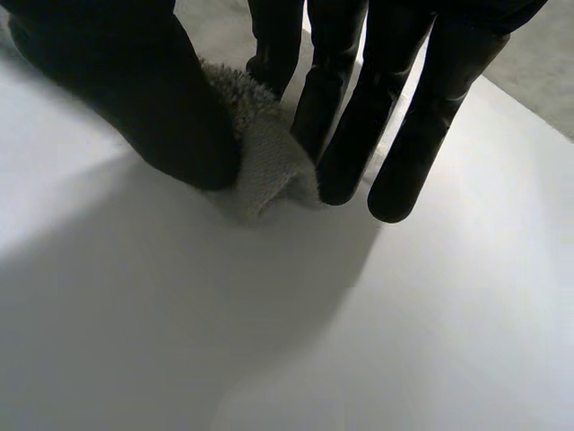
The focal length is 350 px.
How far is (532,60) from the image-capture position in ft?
1.669

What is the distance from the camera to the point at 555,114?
1.728 feet

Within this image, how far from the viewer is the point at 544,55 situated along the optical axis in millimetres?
499

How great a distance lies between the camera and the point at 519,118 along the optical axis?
1.692ft

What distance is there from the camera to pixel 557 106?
1.709 ft

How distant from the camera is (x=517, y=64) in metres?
0.519
